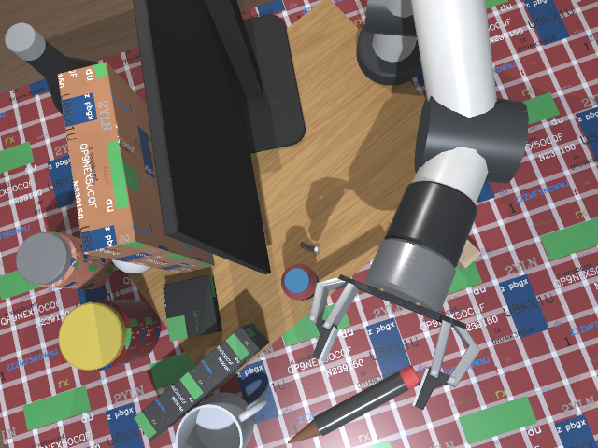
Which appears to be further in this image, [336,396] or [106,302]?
[336,396]

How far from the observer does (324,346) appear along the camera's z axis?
433 millimetres

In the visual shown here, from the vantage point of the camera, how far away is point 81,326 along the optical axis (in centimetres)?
58.4

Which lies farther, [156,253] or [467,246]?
[467,246]

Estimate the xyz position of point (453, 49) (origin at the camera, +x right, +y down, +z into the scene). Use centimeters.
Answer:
(13.7, -15.4, 42.3)

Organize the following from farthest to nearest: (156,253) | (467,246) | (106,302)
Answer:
(467,246)
(106,302)
(156,253)

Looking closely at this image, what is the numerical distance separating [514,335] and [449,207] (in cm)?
33.9

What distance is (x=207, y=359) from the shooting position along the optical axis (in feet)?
1.967

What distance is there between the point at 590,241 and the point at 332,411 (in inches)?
19.21

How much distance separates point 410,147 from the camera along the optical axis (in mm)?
719

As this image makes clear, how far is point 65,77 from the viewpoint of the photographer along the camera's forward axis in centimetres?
46.1

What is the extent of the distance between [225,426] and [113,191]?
396 mm

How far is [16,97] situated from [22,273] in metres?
0.349

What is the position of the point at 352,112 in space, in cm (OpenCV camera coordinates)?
(8.3, -17.2, 73.5)

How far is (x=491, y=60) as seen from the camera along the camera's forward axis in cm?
44.0

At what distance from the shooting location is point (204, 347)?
69.4 cm

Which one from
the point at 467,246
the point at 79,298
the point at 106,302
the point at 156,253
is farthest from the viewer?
the point at 79,298

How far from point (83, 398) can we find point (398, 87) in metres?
0.661

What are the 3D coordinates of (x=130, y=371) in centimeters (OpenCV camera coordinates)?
(-24.6, 21.5, 69.8)

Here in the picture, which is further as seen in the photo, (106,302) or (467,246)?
(467,246)

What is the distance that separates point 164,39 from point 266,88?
0.447 meters

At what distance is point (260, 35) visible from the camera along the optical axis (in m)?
0.757

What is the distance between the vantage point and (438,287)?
0.412 metres
